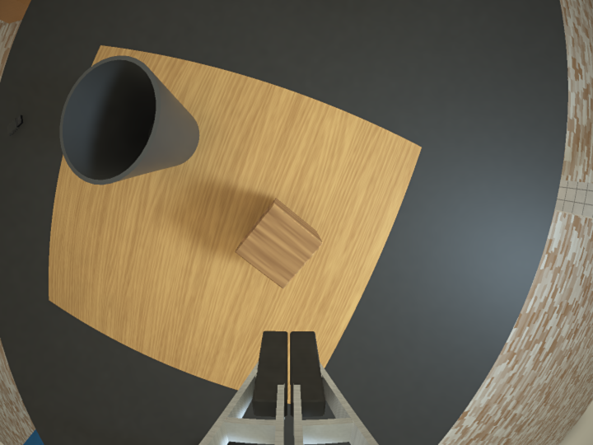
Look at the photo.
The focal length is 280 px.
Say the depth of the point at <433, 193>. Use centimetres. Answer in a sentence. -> The point at <433, 193> appears at a camera distance of 27 centimetres.
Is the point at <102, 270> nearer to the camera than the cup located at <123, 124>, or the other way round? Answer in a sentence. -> Comparing the cup located at <123, 124> and the point at <102, 270>, the smaller distance from the camera belongs to the cup located at <123, 124>.
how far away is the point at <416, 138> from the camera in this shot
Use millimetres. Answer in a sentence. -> Seen from the camera, the point at <416, 138> lies at a depth of 256 millimetres.
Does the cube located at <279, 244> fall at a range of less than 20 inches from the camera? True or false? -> true
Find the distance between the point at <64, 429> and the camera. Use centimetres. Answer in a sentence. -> Looking through the camera, the point at <64, 429> is about 32 centimetres away.
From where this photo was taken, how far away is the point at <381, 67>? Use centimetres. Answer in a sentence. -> The range from the camera to the point at <381, 67> is 24 centimetres.
